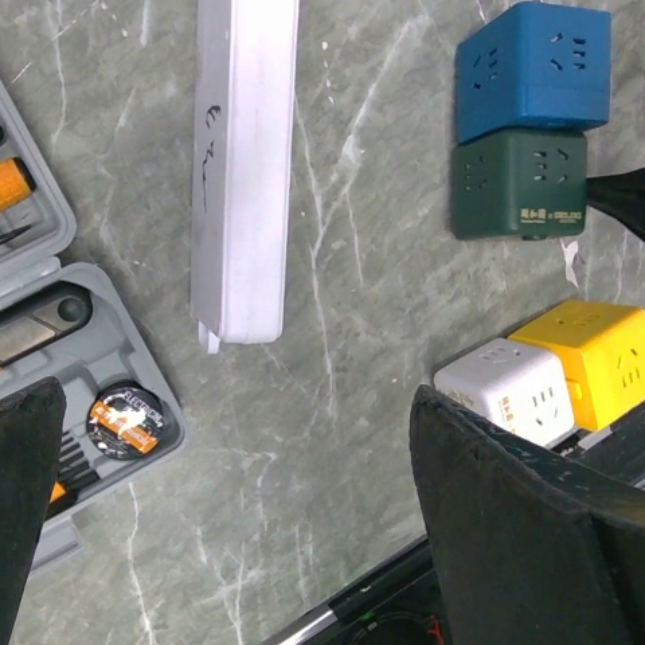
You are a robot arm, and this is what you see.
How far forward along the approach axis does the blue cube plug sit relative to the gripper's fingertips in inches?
8.4 inches

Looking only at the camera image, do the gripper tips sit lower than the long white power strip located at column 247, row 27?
yes

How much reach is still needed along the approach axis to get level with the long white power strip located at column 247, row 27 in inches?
6.7 inches

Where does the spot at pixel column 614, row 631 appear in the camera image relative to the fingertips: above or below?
below

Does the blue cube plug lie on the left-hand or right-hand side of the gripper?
right

